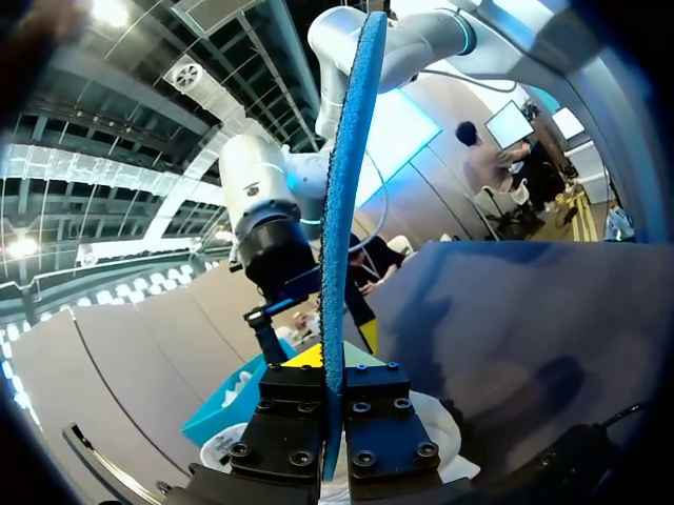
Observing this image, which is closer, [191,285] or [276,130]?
[191,285]

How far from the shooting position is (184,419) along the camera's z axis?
1088mm

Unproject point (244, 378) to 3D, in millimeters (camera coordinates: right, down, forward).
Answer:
(-308, 412, 638)

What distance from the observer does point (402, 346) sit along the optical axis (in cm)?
40.5

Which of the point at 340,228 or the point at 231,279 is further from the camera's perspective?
the point at 231,279

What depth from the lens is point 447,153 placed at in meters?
1.81

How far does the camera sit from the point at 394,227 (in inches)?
81.29

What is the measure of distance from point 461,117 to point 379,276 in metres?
1.93

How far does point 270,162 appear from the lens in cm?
28.7

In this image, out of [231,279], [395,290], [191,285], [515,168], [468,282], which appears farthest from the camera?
[231,279]

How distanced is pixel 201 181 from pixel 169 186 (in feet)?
2.91

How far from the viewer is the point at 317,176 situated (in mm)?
340

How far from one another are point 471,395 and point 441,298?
285mm

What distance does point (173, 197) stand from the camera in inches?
153.78

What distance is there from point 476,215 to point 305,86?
486.7 centimetres

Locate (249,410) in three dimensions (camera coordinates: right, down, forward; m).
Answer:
(-0.174, 0.310, 0.349)

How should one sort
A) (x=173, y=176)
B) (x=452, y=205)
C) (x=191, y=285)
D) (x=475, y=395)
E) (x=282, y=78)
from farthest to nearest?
(x=282, y=78) > (x=173, y=176) > (x=191, y=285) > (x=452, y=205) > (x=475, y=395)

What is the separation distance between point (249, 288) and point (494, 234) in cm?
272.2

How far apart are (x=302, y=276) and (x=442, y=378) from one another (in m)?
0.23

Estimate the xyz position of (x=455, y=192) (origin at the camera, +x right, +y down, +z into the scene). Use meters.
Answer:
(1.150, -0.629, 1.842)

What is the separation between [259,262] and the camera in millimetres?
185

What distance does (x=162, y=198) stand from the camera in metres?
3.75

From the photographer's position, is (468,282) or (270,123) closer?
(468,282)
